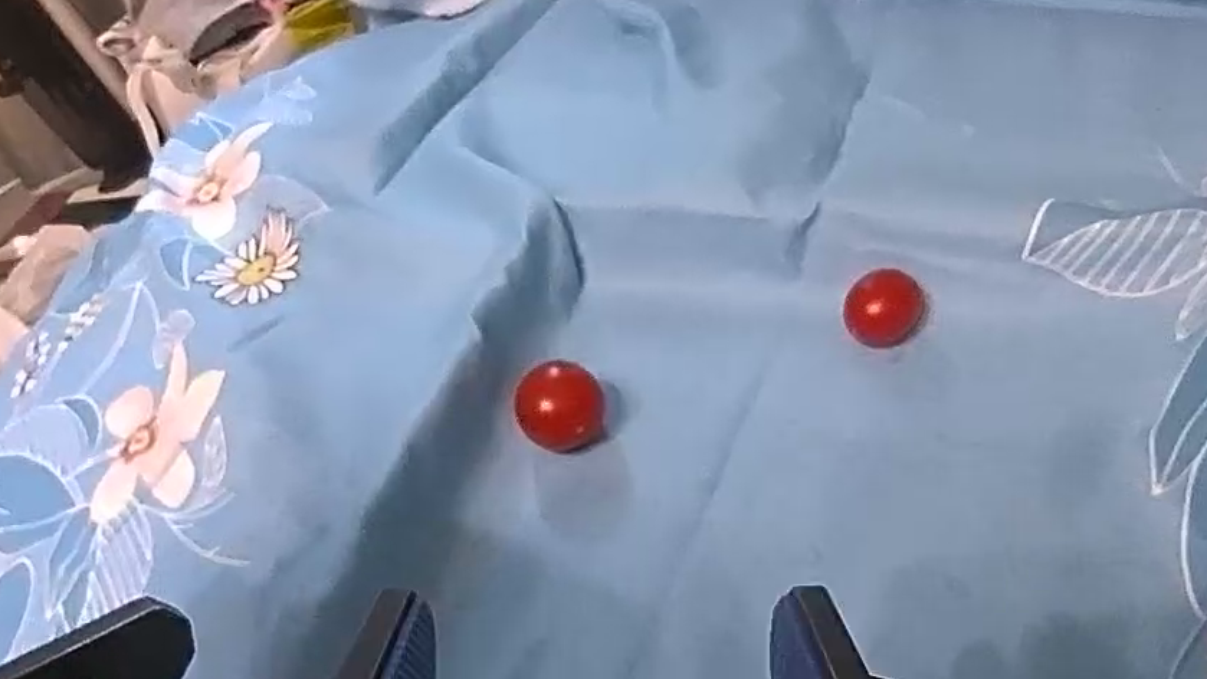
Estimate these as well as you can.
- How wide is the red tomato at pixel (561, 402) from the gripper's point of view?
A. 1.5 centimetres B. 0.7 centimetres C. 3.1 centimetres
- C
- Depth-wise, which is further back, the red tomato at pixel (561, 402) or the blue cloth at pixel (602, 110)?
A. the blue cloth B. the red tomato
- A
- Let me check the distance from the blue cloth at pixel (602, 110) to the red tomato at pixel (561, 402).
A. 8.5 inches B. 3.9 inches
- A
